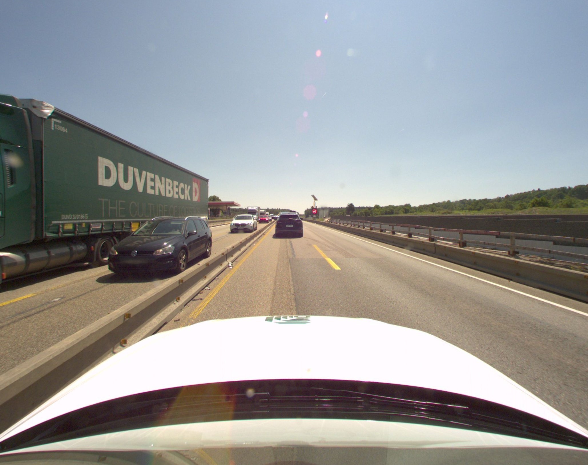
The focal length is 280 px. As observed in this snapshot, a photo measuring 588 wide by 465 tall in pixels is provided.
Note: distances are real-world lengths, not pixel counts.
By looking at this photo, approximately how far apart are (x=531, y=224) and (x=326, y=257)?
4611 cm

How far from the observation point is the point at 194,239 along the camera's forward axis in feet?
27.1

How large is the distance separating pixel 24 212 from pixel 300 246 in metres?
9.66

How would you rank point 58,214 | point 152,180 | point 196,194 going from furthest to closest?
point 196,194, point 152,180, point 58,214

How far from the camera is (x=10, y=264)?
541cm

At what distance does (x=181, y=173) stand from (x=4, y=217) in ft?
31.5

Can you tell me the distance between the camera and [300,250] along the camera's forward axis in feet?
38.7

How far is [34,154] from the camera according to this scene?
5.75 meters

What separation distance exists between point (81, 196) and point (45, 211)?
1185 millimetres

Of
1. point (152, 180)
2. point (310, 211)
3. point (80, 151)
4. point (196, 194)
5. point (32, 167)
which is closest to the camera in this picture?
point (32, 167)

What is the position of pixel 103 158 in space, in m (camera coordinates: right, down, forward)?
(-5.71, -2.19, 7.93)

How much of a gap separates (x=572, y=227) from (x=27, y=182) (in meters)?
50.2

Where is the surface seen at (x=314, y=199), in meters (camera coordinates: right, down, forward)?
(5.08, -8.06, 67.02)

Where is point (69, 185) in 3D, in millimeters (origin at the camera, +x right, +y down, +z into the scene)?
(-5623, -1153, 6654)

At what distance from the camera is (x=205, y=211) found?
1874 cm

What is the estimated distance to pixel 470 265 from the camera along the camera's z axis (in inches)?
330

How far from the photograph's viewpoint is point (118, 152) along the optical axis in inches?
343

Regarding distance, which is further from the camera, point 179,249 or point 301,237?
point 301,237

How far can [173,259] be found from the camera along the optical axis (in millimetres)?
7157

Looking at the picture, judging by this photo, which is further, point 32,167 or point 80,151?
point 80,151

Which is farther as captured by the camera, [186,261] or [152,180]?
[152,180]

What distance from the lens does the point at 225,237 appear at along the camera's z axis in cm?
1817

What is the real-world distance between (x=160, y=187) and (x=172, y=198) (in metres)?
1.45
